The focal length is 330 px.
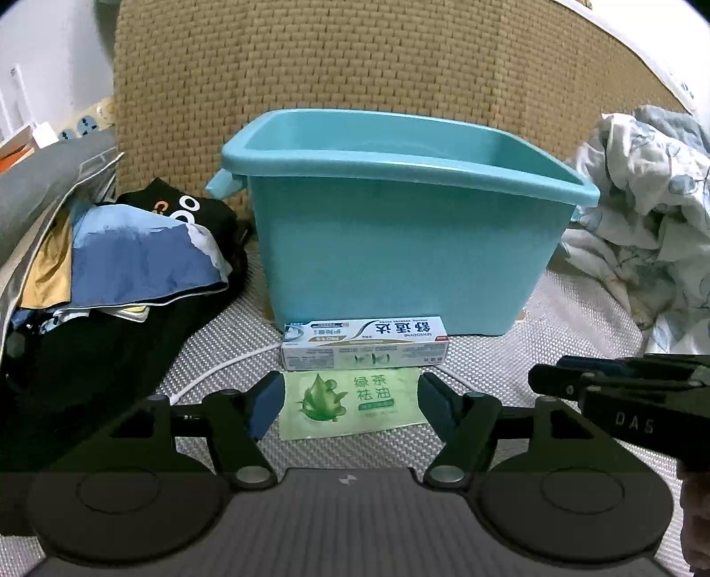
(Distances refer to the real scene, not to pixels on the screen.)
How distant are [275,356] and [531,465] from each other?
0.724ft

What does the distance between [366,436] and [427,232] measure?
13.5cm

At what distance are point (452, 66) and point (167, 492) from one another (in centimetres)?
48.4

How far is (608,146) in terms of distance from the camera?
27.2 cm

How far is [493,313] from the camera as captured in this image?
0.857 feet

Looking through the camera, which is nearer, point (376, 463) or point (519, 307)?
point (376, 463)

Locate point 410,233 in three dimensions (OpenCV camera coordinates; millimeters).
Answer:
(37, -40, 204)

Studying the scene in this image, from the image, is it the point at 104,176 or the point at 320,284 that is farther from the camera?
the point at 104,176

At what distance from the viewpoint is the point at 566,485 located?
0.048 meters

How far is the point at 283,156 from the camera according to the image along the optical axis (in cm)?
15.7

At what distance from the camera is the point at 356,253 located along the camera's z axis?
21.3cm

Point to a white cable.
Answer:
(219, 366)

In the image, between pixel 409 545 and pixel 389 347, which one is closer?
pixel 409 545

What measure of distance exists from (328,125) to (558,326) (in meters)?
0.309

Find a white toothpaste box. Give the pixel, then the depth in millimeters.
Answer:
(364, 344), 233 millimeters

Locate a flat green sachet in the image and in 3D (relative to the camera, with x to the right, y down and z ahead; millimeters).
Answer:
[351,402], at (0, 71, 220)

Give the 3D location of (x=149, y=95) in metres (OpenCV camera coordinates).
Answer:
(-0.273, -0.274, 0.326)

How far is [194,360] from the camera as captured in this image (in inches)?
9.50

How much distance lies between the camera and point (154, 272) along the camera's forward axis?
0.252m

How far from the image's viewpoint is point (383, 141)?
30.9cm

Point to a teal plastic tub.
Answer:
(400, 249)
